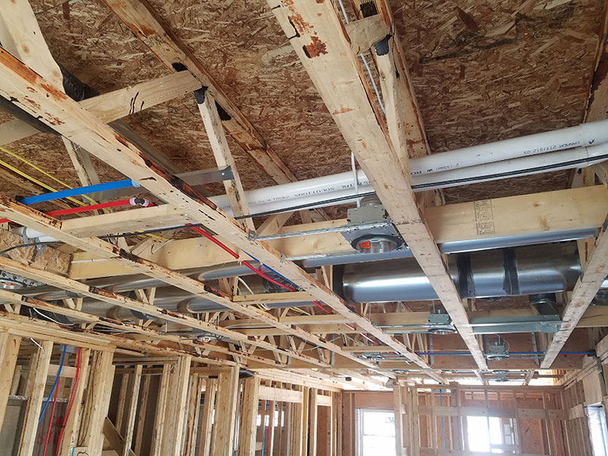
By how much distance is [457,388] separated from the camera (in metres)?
8.12

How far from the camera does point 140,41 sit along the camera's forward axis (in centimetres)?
154

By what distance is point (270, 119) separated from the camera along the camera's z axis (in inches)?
76.7

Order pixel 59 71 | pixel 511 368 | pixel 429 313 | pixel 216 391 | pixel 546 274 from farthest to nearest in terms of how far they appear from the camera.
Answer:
pixel 216 391
pixel 511 368
pixel 429 313
pixel 546 274
pixel 59 71

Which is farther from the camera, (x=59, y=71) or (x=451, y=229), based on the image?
(x=451, y=229)

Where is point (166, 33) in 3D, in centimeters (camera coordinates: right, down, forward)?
(-46, -65, 148)

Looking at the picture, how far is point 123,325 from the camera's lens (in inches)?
149

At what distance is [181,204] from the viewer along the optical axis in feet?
5.00

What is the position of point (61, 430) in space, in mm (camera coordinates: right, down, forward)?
(-2459, 2057, 4500)

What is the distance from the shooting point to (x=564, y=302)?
2.86 metres

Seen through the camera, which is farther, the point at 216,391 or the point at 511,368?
the point at 216,391

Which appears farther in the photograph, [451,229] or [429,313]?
[429,313]

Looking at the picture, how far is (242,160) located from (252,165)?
7cm

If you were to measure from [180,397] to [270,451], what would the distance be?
8.46ft

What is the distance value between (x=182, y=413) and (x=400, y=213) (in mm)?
5032

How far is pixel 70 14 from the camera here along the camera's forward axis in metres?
1.44

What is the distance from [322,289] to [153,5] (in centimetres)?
153

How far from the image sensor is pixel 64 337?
4402 millimetres

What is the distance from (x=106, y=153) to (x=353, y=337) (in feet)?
14.6

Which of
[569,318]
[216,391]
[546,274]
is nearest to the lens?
[546,274]

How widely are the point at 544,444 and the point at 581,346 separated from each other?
4748 mm

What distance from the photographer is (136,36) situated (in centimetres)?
149

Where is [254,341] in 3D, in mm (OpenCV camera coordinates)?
(-480, 1112, 4336)
